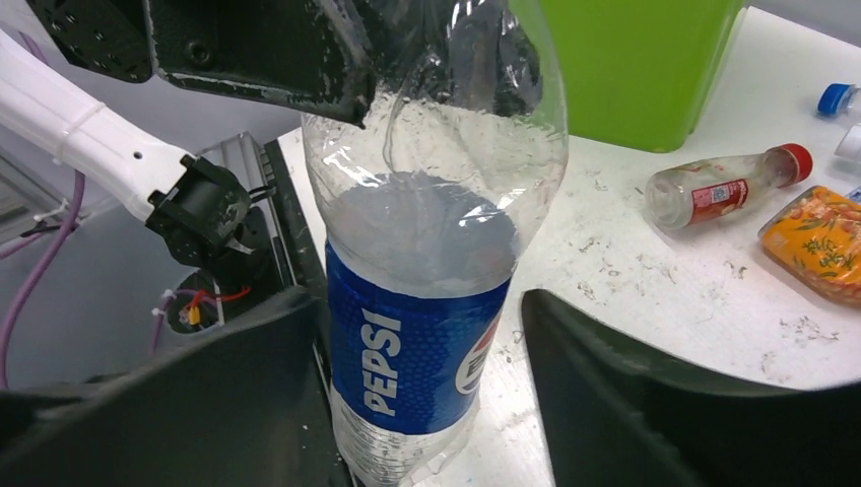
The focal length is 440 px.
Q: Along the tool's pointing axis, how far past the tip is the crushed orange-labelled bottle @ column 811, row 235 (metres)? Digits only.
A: 0.145
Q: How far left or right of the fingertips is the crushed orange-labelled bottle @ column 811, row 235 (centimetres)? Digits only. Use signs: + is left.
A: -31.0
